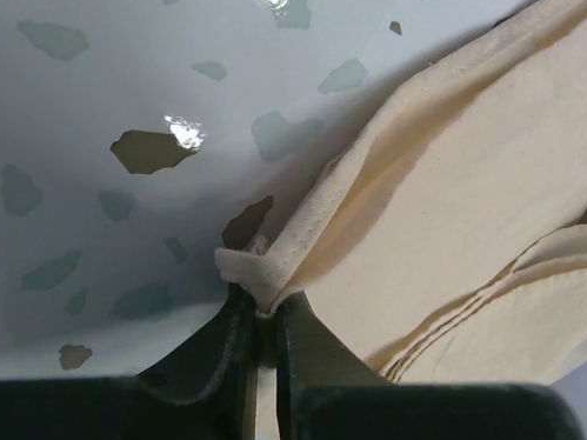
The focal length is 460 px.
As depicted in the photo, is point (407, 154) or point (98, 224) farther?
point (407, 154)

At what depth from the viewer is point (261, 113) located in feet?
0.363

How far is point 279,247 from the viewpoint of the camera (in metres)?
0.131

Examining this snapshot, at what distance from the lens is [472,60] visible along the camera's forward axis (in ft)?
0.450

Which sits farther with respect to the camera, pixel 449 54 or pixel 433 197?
pixel 433 197

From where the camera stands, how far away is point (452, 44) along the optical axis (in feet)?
0.436

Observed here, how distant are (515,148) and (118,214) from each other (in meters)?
0.156

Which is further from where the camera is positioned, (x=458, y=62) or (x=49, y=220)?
(x=458, y=62)

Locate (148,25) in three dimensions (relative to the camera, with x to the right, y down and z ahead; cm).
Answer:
(-2.7, -3.6, 8.4)

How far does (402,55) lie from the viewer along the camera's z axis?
125 millimetres

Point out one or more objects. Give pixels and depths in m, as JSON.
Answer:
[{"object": "white speckled tabletop", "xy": [54, 118], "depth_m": 0.085}, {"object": "tan-beige cloth wrap sheet", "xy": [466, 188], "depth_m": 0.184}]

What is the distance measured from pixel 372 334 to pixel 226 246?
0.113 meters

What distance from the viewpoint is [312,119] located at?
12.1 centimetres

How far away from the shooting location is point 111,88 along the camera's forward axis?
0.286 ft

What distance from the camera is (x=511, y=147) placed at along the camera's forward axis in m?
0.183

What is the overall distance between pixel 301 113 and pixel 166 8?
1.74 inches

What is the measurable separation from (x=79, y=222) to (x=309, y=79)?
0.208ft

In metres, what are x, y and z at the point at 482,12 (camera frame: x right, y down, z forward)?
(0.056, -0.061, 0.132)
